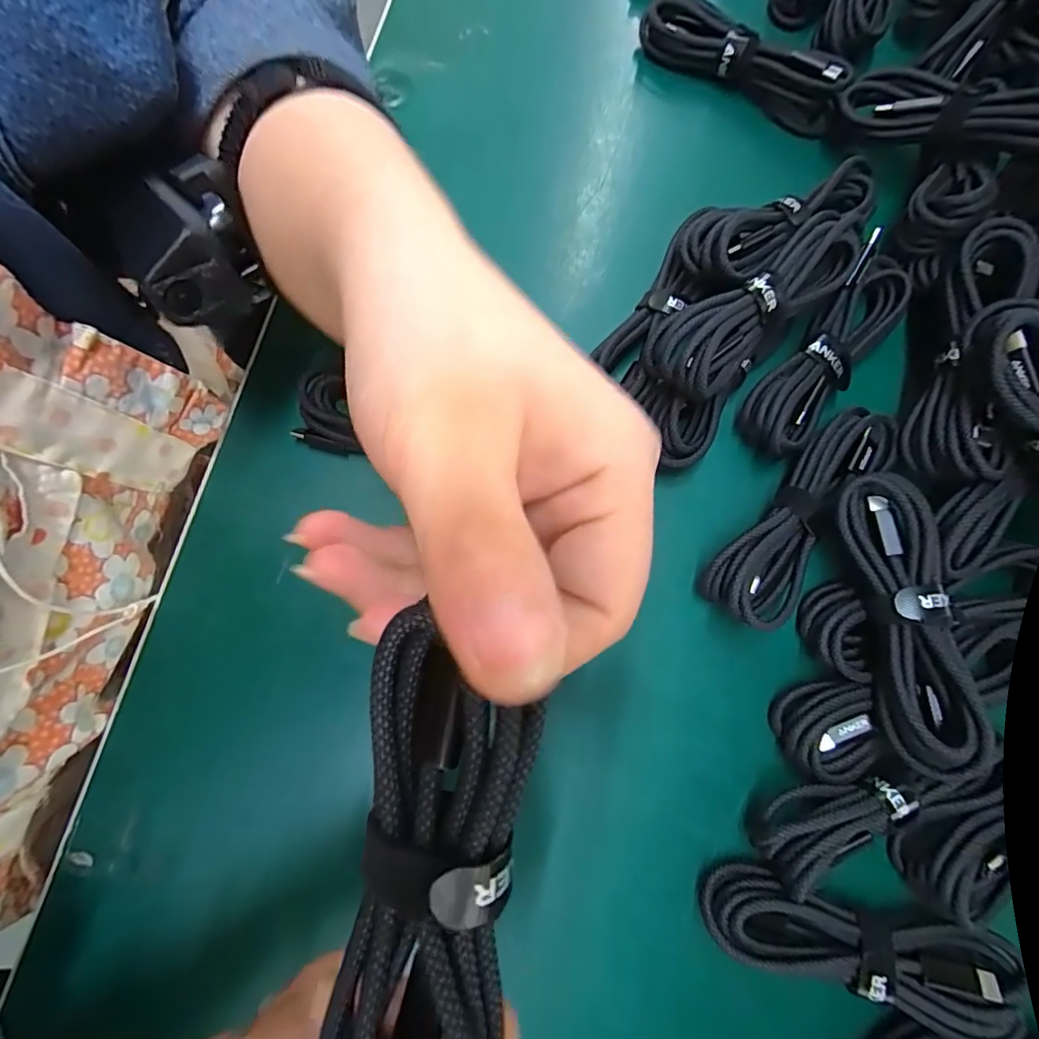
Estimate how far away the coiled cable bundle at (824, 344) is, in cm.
22.9
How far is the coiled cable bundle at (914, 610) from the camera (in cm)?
19.7
